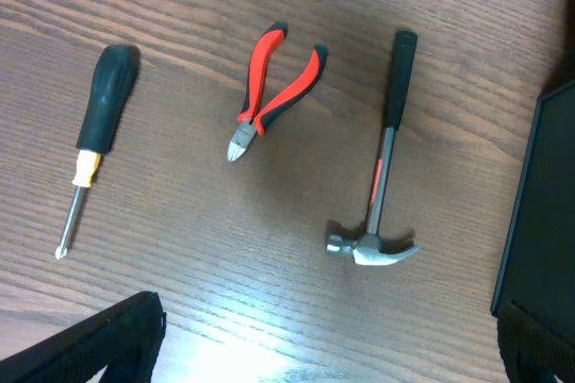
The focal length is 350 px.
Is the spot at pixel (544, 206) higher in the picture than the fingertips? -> yes
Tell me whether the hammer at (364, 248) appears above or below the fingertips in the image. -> above
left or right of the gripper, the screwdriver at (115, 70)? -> left
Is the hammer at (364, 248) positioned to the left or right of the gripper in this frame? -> right
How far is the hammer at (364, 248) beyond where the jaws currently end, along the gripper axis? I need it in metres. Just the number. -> 0.13
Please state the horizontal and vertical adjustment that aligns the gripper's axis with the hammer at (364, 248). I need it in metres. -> right 0.02, then down 0.07
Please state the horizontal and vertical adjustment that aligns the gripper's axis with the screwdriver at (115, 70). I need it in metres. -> left 0.15, then up 0.04
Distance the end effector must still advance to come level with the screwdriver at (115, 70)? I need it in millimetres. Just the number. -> 175
